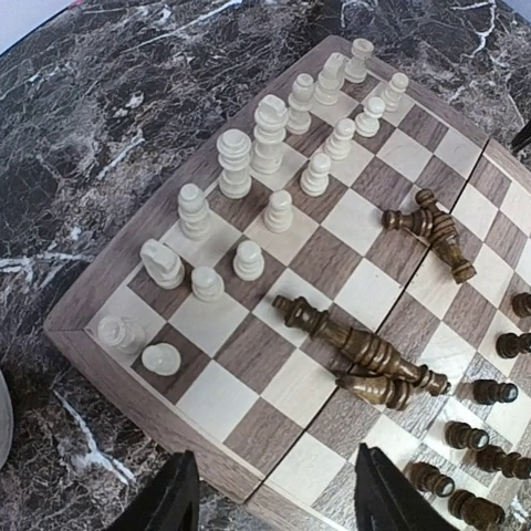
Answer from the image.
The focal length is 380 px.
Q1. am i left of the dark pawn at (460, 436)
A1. Yes

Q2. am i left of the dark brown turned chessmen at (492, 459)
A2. Yes

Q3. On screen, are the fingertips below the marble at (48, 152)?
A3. Yes

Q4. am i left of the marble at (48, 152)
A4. No

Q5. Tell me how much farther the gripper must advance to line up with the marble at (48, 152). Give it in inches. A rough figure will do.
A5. Around 7 in

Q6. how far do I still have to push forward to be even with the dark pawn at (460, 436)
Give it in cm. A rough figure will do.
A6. Around 6 cm

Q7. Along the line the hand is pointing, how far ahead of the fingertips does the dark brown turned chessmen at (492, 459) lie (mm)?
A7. Around 47 mm

